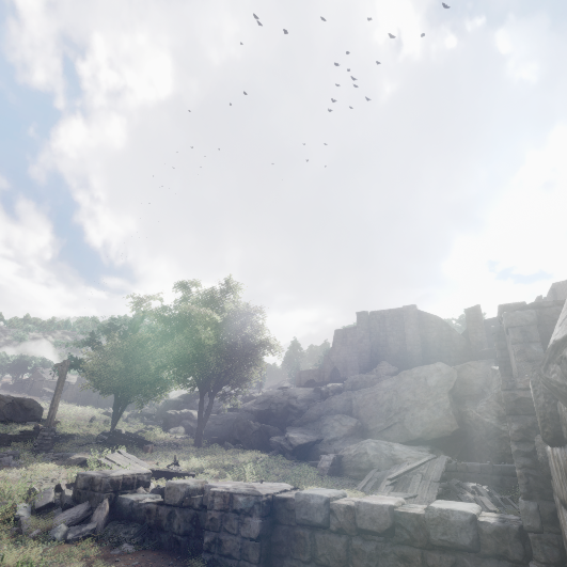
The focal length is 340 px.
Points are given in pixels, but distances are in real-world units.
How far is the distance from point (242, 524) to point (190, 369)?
20.4m

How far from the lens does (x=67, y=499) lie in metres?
8.56

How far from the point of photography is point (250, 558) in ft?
18.3

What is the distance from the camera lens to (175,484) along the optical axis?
24.4 feet

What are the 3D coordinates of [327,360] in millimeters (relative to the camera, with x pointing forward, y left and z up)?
(51710, -6891, -12183)

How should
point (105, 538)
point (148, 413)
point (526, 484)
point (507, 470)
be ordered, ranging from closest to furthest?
point (526, 484)
point (105, 538)
point (507, 470)
point (148, 413)

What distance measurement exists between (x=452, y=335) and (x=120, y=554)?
96.5 feet

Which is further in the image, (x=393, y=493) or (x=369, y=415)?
(x=369, y=415)

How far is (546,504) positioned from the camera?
3842mm

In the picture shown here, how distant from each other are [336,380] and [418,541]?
103ft

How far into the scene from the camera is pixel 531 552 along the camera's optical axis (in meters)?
3.98

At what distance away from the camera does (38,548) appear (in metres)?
6.25

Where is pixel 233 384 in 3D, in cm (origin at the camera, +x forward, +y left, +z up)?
(3044, 440, -929)

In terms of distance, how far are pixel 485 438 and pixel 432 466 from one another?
788cm

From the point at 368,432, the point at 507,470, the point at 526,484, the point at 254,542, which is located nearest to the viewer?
the point at 526,484

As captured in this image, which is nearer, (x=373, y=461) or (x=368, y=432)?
(x=373, y=461)

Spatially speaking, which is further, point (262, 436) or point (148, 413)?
point (148, 413)

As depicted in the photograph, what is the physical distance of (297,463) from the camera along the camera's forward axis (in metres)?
20.7

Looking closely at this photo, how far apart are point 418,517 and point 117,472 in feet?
25.5

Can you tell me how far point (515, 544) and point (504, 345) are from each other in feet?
33.2

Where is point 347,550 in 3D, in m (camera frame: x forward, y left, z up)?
(5.12, -1.02, -4.26)

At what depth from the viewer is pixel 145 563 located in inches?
248

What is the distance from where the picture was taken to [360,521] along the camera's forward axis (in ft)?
16.8
